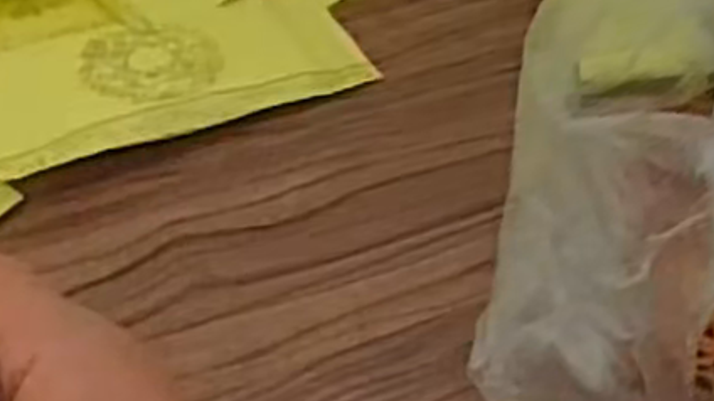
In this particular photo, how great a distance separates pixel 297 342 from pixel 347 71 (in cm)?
15.0

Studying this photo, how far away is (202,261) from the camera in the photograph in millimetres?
488

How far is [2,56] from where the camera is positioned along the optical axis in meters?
0.55

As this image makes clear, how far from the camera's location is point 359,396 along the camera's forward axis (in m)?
0.44

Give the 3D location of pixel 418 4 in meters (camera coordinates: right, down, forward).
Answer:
(0.029, -0.093, 0.591)

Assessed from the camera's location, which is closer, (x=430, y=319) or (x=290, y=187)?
(x=430, y=319)

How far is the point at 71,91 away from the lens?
531mm

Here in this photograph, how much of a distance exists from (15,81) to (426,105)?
175 mm

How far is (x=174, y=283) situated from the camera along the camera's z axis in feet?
1.58

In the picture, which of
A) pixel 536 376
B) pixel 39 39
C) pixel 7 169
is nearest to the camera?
pixel 536 376

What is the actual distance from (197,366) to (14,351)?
16.3 centimetres

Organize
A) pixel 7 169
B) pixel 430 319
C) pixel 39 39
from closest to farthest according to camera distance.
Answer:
pixel 430 319 < pixel 7 169 < pixel 39 39

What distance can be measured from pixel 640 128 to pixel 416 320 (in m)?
0.14

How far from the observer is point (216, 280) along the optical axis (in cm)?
48.2

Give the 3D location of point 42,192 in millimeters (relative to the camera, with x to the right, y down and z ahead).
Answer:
(-128, -3, 513)

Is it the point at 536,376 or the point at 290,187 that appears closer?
the point at 536,376

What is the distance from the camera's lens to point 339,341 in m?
0.45

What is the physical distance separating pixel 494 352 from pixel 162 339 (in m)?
0.13

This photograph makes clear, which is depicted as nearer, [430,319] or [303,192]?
[430,319]

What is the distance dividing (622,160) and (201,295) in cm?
19.7

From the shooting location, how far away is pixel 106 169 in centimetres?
52.2

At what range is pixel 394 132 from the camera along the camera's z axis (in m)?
0.53

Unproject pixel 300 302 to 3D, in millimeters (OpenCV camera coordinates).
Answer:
(-21, 39, 470)
